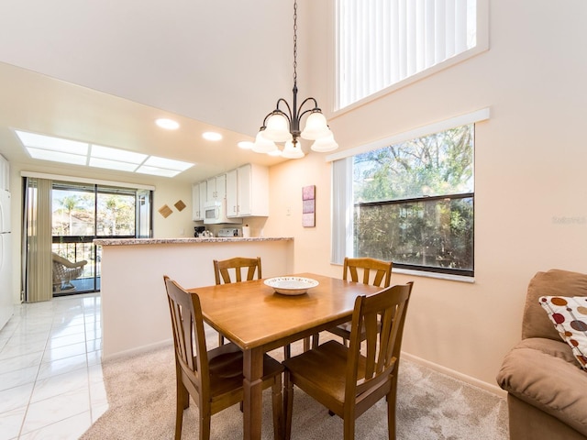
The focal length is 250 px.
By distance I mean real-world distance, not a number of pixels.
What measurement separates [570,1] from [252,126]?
240cm

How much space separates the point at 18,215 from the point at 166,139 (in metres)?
3.08

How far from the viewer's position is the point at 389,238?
2.50 meters

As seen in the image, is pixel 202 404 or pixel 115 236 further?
pixel 115 236

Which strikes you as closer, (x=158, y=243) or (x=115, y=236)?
(x=158, y=243)

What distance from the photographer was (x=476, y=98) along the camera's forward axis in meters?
1.88

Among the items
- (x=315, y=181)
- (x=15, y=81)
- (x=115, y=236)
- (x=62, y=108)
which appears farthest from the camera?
(x=115, y=236)

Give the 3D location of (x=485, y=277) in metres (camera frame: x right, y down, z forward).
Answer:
(1.40, 0.42, 1.84)

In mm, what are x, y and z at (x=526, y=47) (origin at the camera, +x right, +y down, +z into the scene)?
(1548, -1147, 1668)

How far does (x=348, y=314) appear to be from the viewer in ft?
4.36

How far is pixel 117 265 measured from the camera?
2291mm

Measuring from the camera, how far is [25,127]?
2396 millimetres

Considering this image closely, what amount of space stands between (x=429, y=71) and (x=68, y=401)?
12.0 feet

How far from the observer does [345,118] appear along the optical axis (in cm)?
280

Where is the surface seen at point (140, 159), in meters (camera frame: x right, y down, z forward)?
(-2.21, -0.88, 3.64)

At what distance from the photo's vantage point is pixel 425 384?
192 cm

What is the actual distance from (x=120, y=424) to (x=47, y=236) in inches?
156

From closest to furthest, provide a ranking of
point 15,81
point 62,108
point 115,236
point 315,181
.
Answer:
point 15,81 → point 62,108 → point 315,181 → point 115,236

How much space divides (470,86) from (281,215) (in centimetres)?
253

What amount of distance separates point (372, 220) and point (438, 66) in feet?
4.72

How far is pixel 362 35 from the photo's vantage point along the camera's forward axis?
2752 millimetres

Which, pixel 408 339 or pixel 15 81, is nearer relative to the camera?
pixel 15 81

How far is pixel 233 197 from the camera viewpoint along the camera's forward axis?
13.4ft
